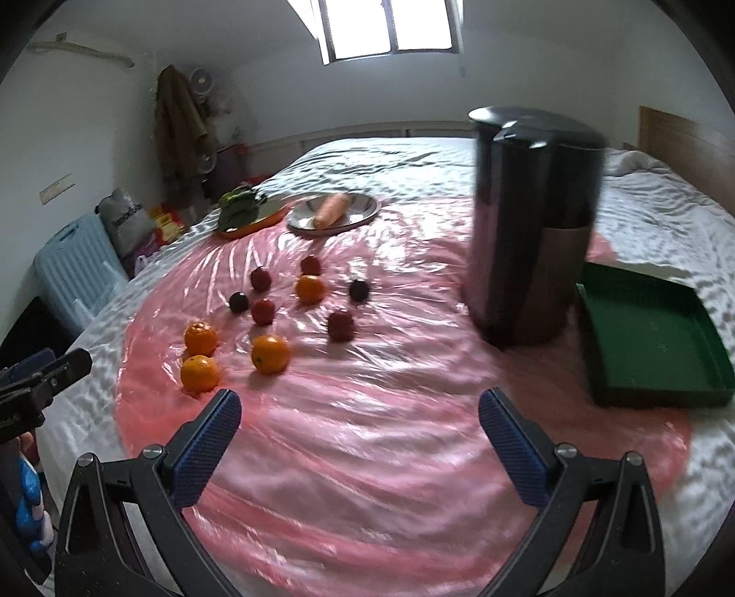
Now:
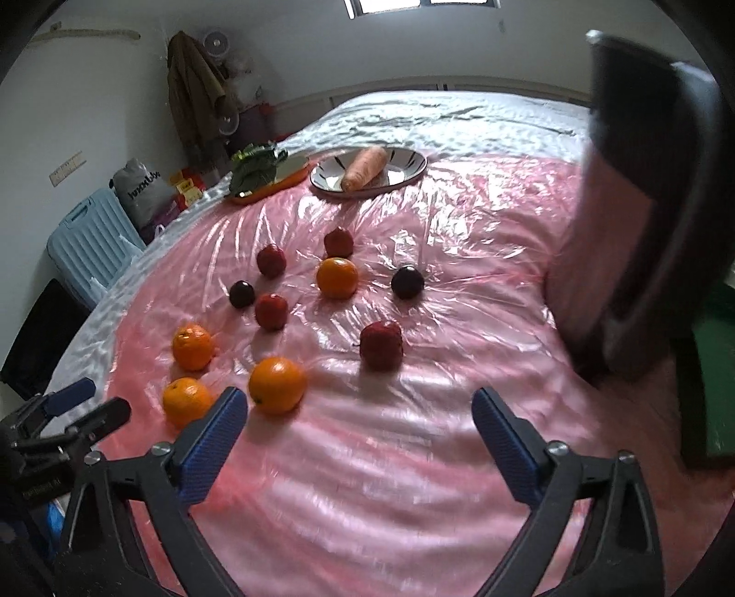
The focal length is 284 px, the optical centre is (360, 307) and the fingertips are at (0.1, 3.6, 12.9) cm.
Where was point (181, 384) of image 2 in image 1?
[197, 358]
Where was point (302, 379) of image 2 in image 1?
[287, 350]
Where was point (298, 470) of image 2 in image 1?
[287, 401]
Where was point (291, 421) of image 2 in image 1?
[281, 375]
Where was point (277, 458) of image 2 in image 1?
[271, 396]
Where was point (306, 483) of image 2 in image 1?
[292, 408]
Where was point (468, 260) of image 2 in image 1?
[402, 274]
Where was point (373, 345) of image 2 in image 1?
[335, 325]
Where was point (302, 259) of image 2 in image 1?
[284, 278]
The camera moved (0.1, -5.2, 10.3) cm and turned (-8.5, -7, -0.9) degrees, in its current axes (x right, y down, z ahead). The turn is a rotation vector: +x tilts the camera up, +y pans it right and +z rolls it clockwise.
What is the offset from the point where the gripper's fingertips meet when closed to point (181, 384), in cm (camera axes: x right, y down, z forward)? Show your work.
Match in image 1: (197, 358)
Lens distortion: too large to triangulate
Depth by eye ≈ 18.9 cm
Right of the camera ≈ -14.4 cm
Down from the camera ≈ 6.2 cm
From the fingertips = (right, down, depth) - fingertips = (-14.4, 6.2, 18.9) - (0.1, 3.6, 12.9) = (-14.5, 2.6, 6.0) cm
Between the fingers? no
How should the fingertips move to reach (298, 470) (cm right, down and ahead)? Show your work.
Match in image 1: (287, 401)
Lens distortion: too large to triangulate
Depth by eye ≈ 14.6 cm
Right of the camera ≈ -3.7 cm
Down from the camera ≈ 9.8 cm
From the fingertips = (right, down, depth) - fingertips = (-3.7, 9.8, 14.6) - (0.1, 3.6, 12.9) = (-3.8, 6.2, 1.7) cm
Between the fingers? no
